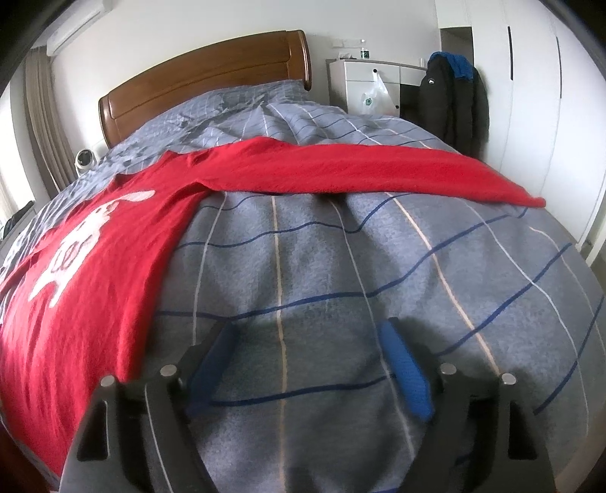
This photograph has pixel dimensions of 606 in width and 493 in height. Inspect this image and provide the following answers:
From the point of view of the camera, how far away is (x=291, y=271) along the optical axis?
119 mm

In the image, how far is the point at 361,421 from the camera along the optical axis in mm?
67

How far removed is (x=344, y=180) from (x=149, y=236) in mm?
160

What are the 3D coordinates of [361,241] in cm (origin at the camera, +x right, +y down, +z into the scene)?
(3.3, -1.1, 13.7)

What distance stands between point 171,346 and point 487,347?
0.14 metres

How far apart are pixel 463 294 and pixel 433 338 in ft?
0.09

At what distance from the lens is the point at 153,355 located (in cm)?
8.7

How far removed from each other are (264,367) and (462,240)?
4.70 inches

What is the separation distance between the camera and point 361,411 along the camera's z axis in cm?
7.0

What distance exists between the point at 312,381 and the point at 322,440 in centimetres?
2.3

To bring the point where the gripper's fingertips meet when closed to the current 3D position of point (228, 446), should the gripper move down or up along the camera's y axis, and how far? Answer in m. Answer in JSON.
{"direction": "down", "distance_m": 0.032}

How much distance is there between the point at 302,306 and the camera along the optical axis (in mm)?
103

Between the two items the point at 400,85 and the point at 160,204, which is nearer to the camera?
the point at 160,204

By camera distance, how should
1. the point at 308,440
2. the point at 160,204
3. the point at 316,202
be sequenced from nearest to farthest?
the point at 308,440
the point at 316,202
the point at 160,204

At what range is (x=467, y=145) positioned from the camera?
121.3 centimetres

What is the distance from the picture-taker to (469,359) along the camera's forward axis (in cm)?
7.0

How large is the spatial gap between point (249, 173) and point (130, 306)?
0.16 meters

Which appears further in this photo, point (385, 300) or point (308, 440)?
point (385, 300)

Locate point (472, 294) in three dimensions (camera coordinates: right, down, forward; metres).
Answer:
(0.078, 0.016, 0.089)

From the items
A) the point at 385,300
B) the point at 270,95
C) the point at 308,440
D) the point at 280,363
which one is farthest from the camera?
the point at 270,95

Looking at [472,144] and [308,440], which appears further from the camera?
[472,144]

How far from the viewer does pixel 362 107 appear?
1.24m

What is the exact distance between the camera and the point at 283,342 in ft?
0.30

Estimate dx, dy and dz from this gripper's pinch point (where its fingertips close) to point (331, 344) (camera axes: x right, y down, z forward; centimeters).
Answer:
(0.9, -0.2, -3.9)

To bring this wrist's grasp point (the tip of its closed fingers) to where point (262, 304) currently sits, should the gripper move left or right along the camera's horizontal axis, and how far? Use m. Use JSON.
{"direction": "left", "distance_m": 0.022}

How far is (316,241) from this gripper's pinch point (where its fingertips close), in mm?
47

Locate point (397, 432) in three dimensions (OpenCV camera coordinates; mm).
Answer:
(32, 60, 61)
